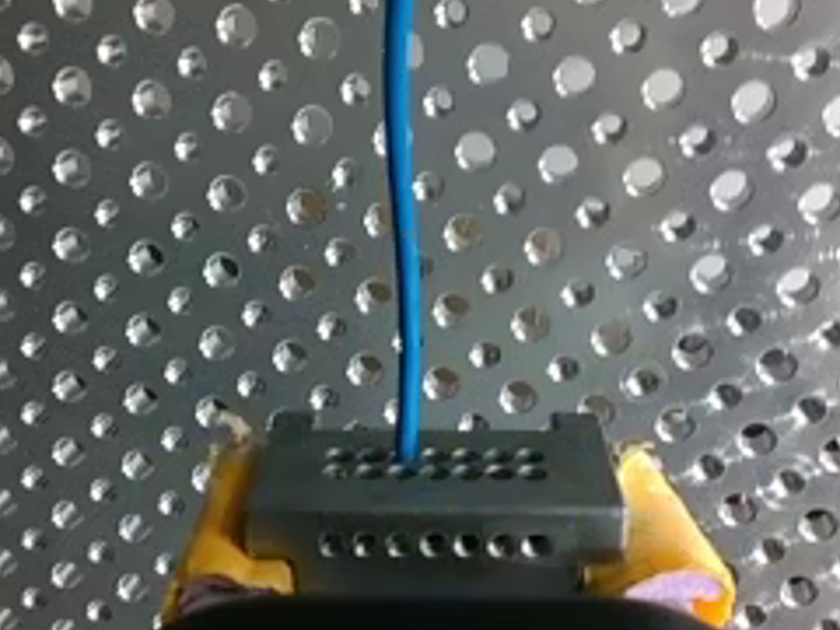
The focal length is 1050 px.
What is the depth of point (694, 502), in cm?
27.3
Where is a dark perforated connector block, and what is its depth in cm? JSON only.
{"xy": [488, 519], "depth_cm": 11.6}
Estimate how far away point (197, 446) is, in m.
0.29
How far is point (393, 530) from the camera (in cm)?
11.7
